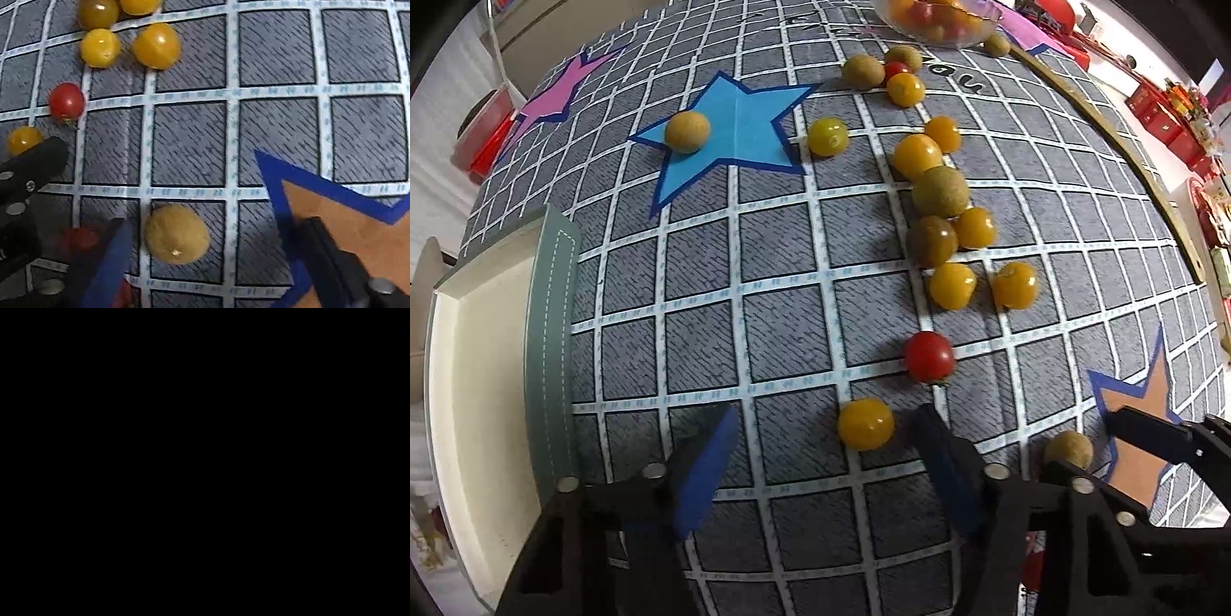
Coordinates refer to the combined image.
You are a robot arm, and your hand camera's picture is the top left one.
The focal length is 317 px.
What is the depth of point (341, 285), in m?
0.074
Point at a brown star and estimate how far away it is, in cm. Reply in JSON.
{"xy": [392, 255], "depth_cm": 11.2}
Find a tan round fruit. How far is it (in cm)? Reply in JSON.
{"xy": [177, 234], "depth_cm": 11.4}
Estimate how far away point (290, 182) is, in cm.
12.6
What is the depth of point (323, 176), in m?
0.124
